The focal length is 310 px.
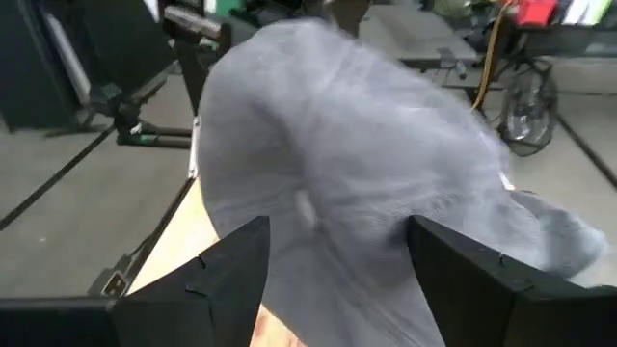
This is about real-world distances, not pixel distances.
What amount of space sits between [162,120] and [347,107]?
9.633ft

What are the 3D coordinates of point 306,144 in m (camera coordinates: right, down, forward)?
(-0.003, -0.011, 0.113)

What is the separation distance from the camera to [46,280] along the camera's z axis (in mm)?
1570

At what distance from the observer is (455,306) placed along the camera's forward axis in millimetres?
77

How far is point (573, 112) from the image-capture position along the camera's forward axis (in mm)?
2599

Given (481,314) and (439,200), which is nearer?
(481,314)

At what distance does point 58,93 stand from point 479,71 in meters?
3.778

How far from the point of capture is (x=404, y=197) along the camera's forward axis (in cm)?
11.0

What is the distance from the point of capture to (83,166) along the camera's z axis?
2.262 meters

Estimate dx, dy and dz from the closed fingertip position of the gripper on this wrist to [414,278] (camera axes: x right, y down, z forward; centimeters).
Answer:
(2.5, 1.9, 0.2)

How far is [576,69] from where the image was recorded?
3.123 m

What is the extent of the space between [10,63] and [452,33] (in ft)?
9.567

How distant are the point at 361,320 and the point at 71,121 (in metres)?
3.239

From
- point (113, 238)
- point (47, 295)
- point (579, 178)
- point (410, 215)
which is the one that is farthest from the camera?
point (579, 178)

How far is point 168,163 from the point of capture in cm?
228.5

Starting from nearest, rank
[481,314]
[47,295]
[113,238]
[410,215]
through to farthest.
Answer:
1. [481,314]
2. [410,215]
3. [47,295]
4. [113,238]

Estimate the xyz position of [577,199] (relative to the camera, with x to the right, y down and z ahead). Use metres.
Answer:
(1.597, 0.155, 1.863)

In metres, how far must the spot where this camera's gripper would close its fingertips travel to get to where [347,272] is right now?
0.021

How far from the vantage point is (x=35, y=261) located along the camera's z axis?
1657 millimetres

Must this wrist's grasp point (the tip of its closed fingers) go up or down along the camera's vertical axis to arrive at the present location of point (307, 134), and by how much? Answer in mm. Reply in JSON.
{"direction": "up", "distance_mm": 33}

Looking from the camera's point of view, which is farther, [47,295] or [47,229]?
[47,229]

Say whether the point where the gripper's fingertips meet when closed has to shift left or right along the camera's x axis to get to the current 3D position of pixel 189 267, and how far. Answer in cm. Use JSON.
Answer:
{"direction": "left", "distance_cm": 3.8}

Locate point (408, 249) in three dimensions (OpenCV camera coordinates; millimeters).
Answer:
(32, 26, 106)

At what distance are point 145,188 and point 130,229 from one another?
35.9 centimetres

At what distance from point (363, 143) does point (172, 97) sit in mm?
3266

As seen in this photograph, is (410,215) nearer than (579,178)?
Yes

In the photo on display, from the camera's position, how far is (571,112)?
8.532ft
